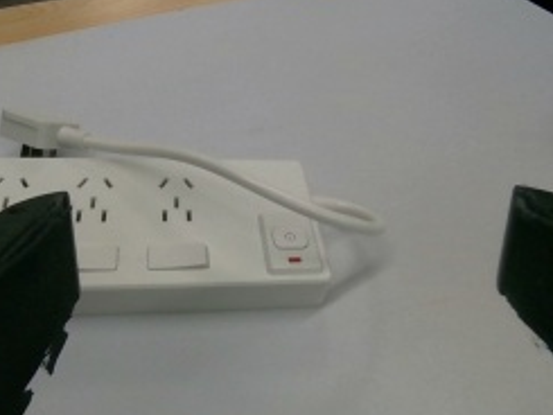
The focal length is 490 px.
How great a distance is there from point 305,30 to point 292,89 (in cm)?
9.9

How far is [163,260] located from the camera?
0.776ft

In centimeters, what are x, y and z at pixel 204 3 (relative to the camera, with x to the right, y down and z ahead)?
(-7.6, -21.5, 50.1)

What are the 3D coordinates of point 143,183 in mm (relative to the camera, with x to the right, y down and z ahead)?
(-74, -13, 267)

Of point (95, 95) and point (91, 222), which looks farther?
point (95, 95)

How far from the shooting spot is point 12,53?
0.363 m

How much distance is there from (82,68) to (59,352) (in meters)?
0.230

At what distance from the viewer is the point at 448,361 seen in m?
0.260

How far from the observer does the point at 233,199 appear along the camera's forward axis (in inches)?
10.69

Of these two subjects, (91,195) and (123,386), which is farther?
(91,195)

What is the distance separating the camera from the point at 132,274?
0.755 feet

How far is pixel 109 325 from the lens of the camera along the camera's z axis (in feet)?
0.779

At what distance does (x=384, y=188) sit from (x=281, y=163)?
8.1 cm

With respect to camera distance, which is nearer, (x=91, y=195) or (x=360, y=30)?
(x=91, y=195)

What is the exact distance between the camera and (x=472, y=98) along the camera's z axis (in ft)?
1.402

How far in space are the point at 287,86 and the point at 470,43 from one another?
0.713ft

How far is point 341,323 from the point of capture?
263 millimetres

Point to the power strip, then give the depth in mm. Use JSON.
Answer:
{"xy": [132, 228], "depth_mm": 247}
